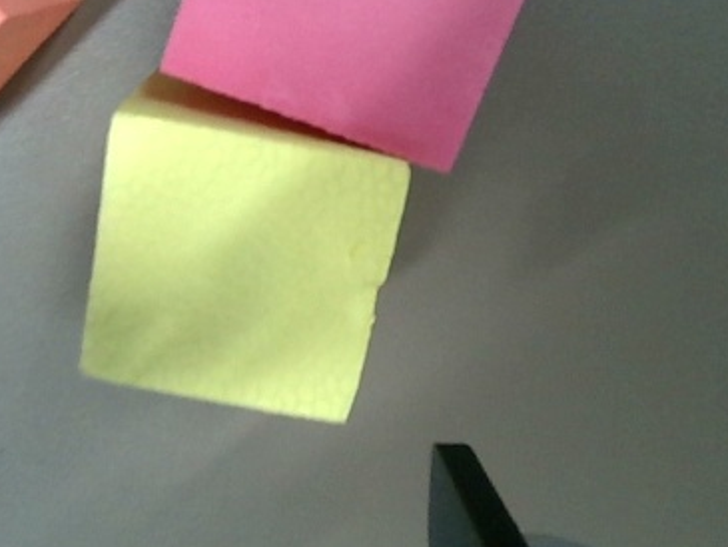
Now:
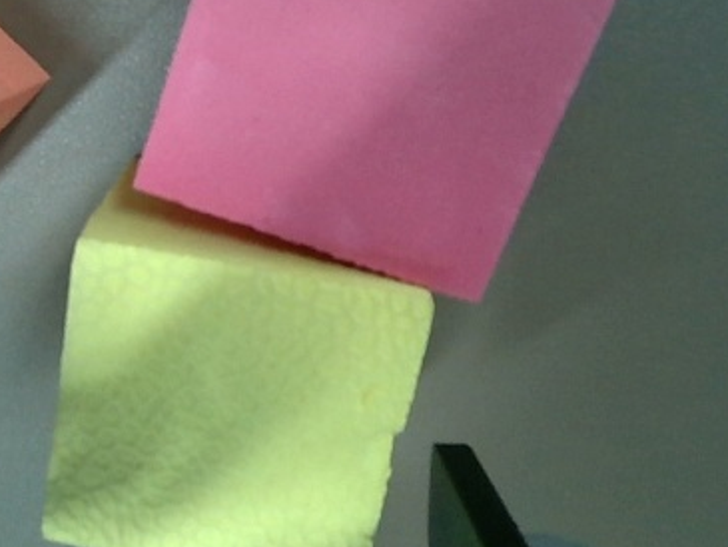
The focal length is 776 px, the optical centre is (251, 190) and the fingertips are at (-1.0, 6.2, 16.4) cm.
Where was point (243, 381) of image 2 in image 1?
[250, 237]
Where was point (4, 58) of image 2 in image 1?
out of view
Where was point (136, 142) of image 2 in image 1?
[158, 55]
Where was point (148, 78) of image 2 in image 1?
out of view
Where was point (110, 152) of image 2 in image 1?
[135, 65]
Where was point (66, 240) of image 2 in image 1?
[96, 138]
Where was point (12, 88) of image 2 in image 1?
out of view
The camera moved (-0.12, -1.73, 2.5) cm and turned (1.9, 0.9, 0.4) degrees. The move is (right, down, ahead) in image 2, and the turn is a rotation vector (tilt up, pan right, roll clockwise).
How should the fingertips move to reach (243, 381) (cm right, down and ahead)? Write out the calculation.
In image 1: (250, 237)
Lens distortion: small
Without the rotation = (250, 237) rotated by (-1.9, -0.9, -0.4) degrees = (238, 263)
Disparity in y = 263 - 381 = -118 px
Pixels from centre = 263 - 190 = 73 px
Depth = (focal length × move down - pixels from centre × move ahead) / disparity = (776 × (-1.73) - 73 × 2.5) / (-118) = (-1342.48 - 182.5) / (-118) = -1524.98 / (-118) = 12.9 cm
Right of the camera = (x - centre x) × depth / focal length = (243 - 251) × 12.9 / 776 = -0.1 cm
Down from the camera = (y - centre y) × depth / focal length = (381 - 190) × 12.9 / 776 = 3.2 cm
Offset = (right, down, depth) - fingertips = (-0.1, 3.2, 12.9) - (-1.0, 6.2, 16.4) = (0.9, -3.0, -3.5) cm
Between the fingers? no
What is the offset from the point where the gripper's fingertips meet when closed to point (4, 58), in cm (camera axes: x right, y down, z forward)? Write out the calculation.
In image 1: out of view, so can't triangulate
Depth ≈ 16.2 cm
Right of the camera = (x - centre x) × depth / focal length = (4 - 251) × 16.2 / 776 = -5.2 cm
Down from the camera = (y - centre y) × depth / focal length = (58 - 190) × 16.2 / 776 = -2.8 cm
Offset = (right, down, depth) - fingertips = (-5.2, -2.8, 16.2) - (-1.0, 6.2, 16.4) = (-4.2, -9.0, -0.2) cm
Between the fingers? no
